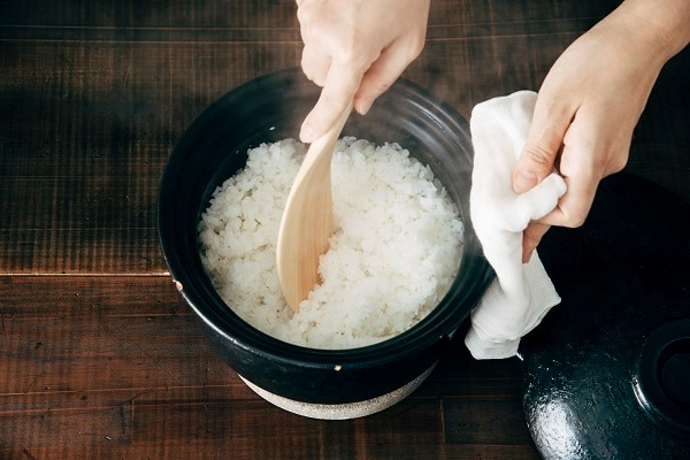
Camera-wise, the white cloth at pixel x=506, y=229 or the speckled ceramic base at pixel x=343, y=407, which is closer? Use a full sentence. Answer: Of the two, the white cloth at pixel x=506, y=229 and the speckled ceramic base at pixel x=343, y=407, the one nearest the camera is the white cloth.
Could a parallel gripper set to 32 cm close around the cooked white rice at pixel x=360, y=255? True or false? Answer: True
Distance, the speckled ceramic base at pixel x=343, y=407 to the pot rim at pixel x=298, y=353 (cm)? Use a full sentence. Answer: The vector from the speckled ceramic base at pixel x=343, y=407 to the pot rim at pixel x=298, y=353 has a length of 12.2 cm.
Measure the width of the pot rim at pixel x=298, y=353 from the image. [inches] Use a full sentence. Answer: The width of the pot rim at pixel x=298, y=353 is 8.6 in.
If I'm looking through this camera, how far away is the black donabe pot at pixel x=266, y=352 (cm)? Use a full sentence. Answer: The depth of the black donabe pot at pixel x=266, y=352 is 81.9 cm.
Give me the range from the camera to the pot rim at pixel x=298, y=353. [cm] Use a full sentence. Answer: The camera is separated from the pot rim at pixel x=298, y=353 by 82.5 cm.
